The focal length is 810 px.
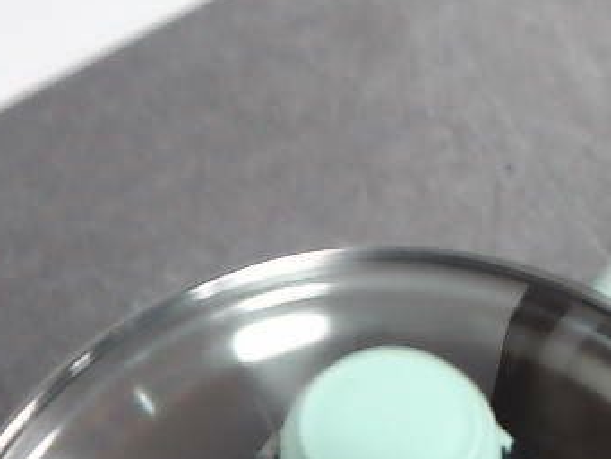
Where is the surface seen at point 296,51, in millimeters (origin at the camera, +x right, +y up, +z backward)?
(-5, 122, -569)

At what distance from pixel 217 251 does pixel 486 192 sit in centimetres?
14.8

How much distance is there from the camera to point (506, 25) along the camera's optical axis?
57.6cm

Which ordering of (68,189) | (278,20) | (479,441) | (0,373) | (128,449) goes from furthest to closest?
(278,20) → (68,189) → (0,373) → (128,449) → (479,441)

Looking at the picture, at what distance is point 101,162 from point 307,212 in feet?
0.420

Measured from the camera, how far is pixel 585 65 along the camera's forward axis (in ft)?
1.746

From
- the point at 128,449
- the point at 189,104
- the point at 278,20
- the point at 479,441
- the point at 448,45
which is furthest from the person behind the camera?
the point at 278,20

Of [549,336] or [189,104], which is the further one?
[189,104]

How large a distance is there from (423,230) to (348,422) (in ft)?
1.050

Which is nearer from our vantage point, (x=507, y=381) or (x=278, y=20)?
(x=507, y=381)

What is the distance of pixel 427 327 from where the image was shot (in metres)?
0.198

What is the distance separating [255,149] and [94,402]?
0.316 meters

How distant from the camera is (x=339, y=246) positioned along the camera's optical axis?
0.417 metres

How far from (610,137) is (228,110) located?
0.232 meters

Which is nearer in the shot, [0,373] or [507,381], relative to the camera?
[507,381]

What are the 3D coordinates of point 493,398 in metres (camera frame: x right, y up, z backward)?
(0.045, -0.041, -0.191)

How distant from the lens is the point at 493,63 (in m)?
0.541

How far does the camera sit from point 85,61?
1.877ft

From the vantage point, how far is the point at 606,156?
457 mm

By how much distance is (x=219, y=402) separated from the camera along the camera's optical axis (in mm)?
191

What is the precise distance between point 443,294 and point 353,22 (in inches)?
16.81

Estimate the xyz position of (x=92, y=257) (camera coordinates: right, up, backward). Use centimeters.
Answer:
(-10.6, -1.4, -42.4)

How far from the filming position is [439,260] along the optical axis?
0.667ft
